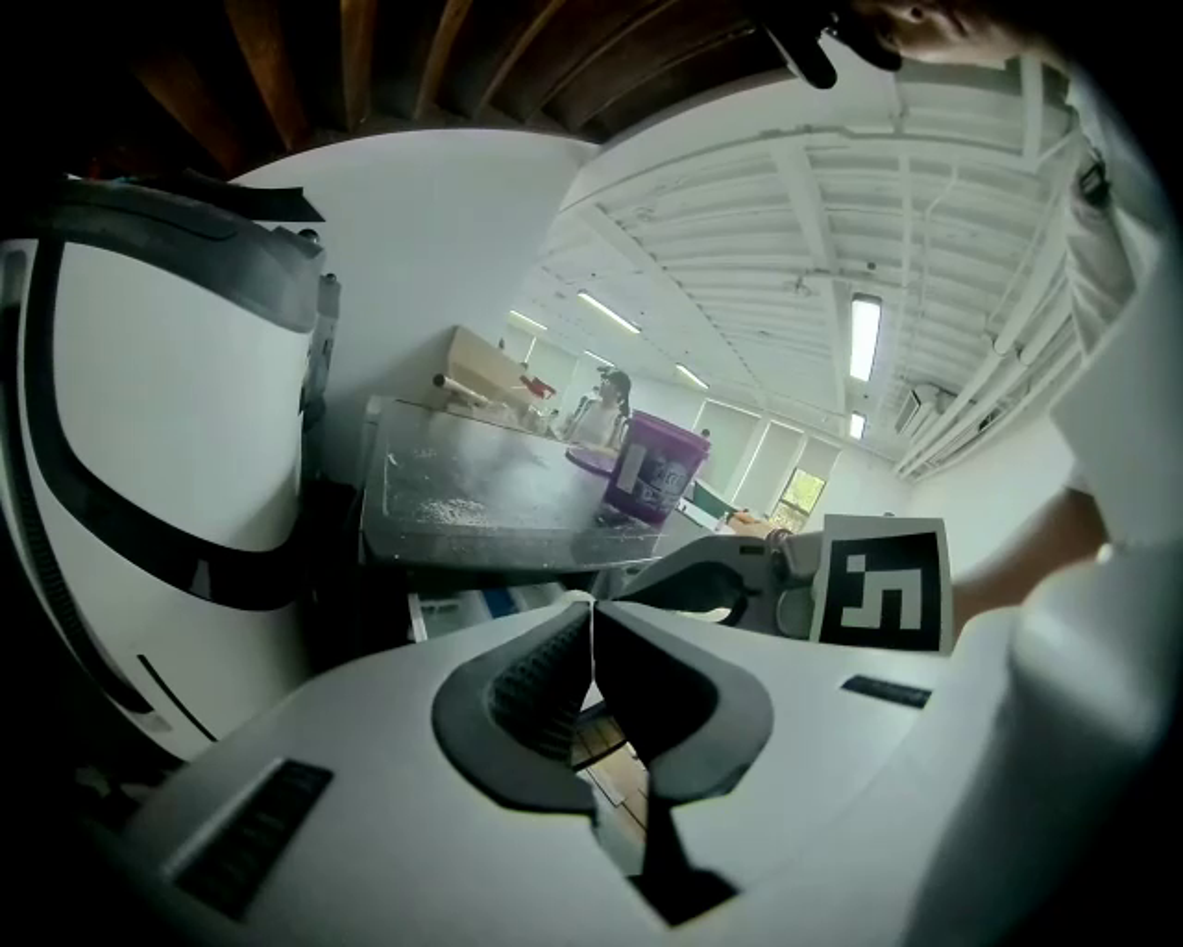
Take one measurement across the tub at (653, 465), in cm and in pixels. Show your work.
Actual size ≈ 12.8 cm
Edge pixels: (617, 457), (686, 484)
Apparent size = sqrt((686 - 617)^2 + (484 - 457)^2) = 74 px
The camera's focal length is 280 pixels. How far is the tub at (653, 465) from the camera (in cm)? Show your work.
Distance from the camera = focal length * actual size / apparent size = 280 * 12.8 / 74 = 48.4 cm
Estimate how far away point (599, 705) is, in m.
0.173
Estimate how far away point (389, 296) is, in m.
1.030
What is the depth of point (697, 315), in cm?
314.4
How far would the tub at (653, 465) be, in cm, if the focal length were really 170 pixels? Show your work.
Distance from the camera = focal length * actual size / apparent size = 170 * 12.8 / 74 = 29.4 cm
